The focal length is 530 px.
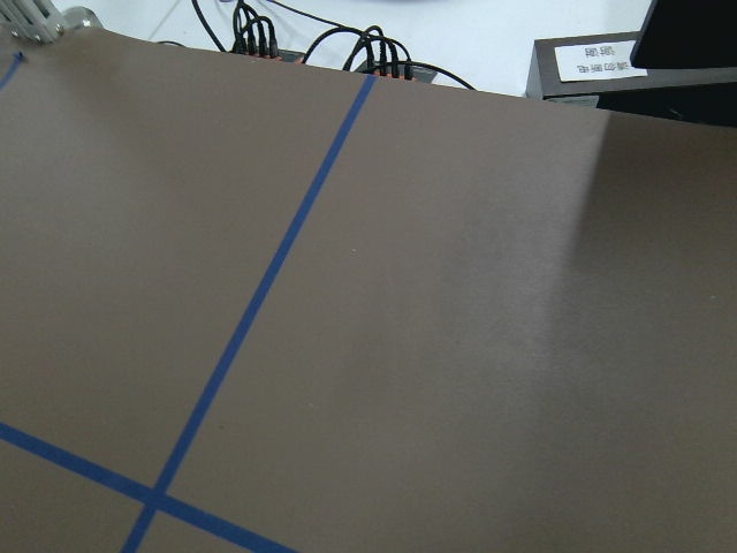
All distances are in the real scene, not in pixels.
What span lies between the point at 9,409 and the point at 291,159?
0.960 ft

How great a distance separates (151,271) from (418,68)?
37.5 centimetres

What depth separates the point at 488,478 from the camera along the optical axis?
1.081ft

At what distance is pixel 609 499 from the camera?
31.6cm

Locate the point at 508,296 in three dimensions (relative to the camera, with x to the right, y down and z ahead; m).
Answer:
(0.100, 0.016, 0.382)

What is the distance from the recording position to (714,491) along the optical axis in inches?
12.20

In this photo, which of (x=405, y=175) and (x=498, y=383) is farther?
(x=405, y=175)

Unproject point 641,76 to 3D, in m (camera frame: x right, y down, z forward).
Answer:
(0.259, -0.188, 0.502)

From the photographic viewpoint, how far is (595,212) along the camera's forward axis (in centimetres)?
40.3

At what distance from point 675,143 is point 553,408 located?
241mm

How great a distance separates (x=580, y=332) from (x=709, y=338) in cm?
8.1

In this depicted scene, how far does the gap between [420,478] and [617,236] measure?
225 mm

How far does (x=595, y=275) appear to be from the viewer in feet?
1.25

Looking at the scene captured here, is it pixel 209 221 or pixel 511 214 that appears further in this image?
pixel 209 221

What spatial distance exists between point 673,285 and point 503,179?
0.14m

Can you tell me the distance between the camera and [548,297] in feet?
1.24

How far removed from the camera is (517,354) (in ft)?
1.19

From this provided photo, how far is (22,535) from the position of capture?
0.35 meters

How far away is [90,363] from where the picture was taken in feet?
1.32

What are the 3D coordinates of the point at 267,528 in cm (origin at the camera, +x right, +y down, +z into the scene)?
(-6.3, 15.9, 33.3)

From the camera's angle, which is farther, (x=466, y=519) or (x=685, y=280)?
(x=685, y=280)

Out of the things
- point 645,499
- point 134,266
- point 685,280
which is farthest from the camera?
point 134,266

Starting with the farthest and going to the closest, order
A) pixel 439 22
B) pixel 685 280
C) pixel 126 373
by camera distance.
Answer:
1. pixel 439 22
2. pixel 126 373
3. pixel 685 280
